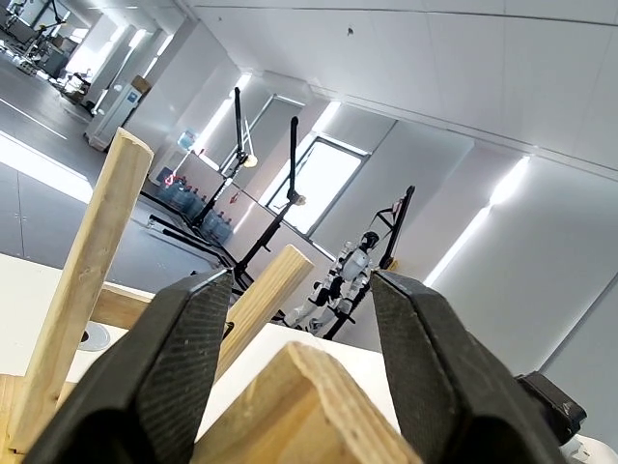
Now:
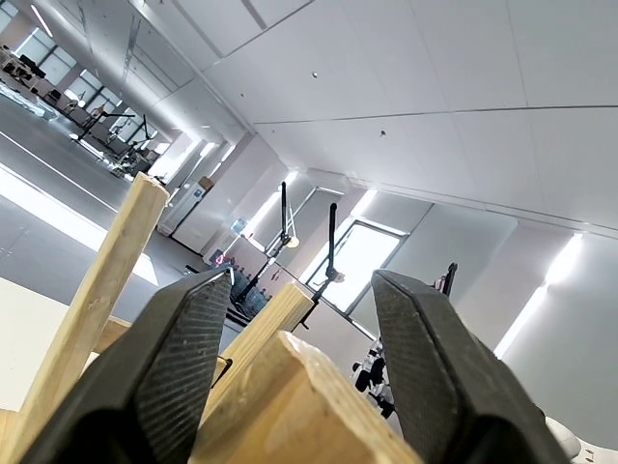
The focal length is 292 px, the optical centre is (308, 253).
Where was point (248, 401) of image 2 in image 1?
on the gripper
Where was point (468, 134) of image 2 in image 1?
[442, 41]
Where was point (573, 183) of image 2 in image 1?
[532, 105]
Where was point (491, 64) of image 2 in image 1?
out of view
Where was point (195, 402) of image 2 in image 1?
on the gripper
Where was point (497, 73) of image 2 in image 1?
out of view
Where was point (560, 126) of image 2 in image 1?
[533, 40]
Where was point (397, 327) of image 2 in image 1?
on the gripper
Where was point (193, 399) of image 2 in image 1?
on the gripper
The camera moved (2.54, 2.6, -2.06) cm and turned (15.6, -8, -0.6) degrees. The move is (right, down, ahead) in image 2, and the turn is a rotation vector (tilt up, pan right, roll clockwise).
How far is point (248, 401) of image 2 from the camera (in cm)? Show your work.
Match in image 1: it moves with the camera, so can't triangulate
Depth by eye ≈ 7.1 cm
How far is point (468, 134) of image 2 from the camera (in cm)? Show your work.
Match in image 1: (442, 41)
Lens distortion: small
With the camera's turn undone = (442, 41) rotated by (-15.6, 8, 0.6) degrees = (473, 136)
Parallax in x = 473 - 468 = 5 px, too small to triangulate
Depth by eye ≈ 228.5 cm
